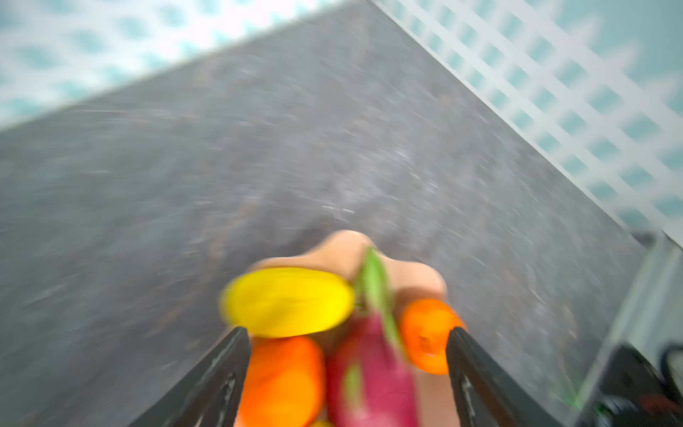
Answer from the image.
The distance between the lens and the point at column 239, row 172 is 34.1 cm.
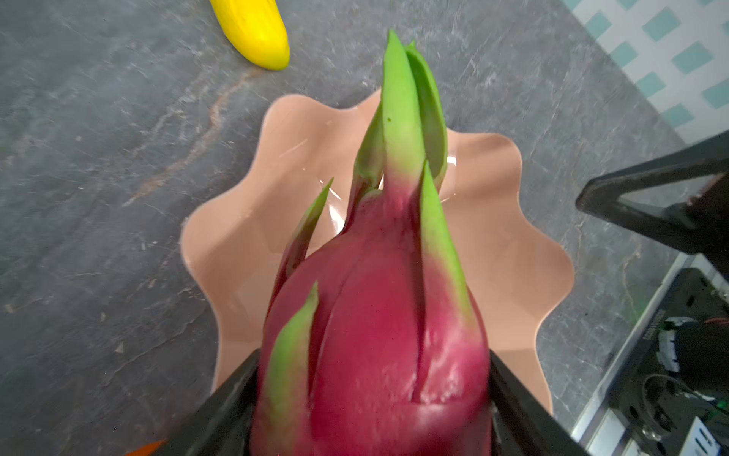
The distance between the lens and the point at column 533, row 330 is 18.5 cm.
